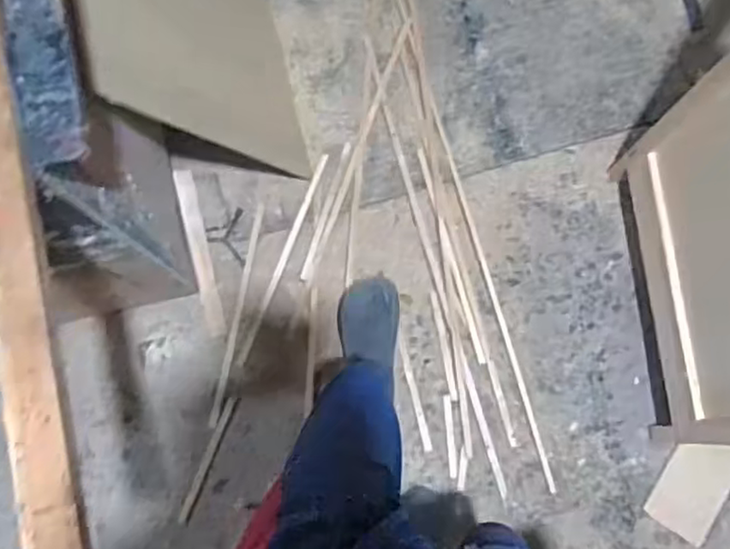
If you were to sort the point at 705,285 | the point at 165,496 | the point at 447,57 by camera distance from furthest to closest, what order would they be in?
the point at 447,57 → the point at 165,496 → the point at 705,285

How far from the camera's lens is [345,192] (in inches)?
56.82

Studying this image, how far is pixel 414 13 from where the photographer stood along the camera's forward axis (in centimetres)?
151.7

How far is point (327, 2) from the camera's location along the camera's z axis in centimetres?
152.7

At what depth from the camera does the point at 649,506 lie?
4.424 ft

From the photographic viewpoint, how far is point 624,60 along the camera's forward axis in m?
1.533

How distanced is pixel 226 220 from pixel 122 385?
1.305 feet

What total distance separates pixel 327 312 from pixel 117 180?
0.566 metres

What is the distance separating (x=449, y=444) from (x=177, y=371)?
582 millimetres

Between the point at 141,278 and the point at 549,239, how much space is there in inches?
34.52

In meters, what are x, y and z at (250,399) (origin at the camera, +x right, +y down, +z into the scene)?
(-0.238, 0.259, 1.376)

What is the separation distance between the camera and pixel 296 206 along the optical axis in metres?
1.455

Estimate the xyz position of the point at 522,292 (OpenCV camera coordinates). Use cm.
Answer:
(34.6, 3.9, 145.1)

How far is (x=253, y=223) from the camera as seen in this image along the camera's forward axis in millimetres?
1412

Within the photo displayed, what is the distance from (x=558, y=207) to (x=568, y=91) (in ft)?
0.928

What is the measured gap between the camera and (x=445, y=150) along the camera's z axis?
1.457 meters

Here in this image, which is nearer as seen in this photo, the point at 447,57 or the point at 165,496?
the point at 165,496

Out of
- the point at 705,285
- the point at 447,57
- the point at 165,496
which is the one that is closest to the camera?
the point at 705,285

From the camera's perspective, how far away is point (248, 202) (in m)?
1.417

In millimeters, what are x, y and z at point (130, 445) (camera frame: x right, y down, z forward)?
(-475, 347, 1344)

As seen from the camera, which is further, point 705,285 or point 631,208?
point 631,208

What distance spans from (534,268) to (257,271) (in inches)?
23.84
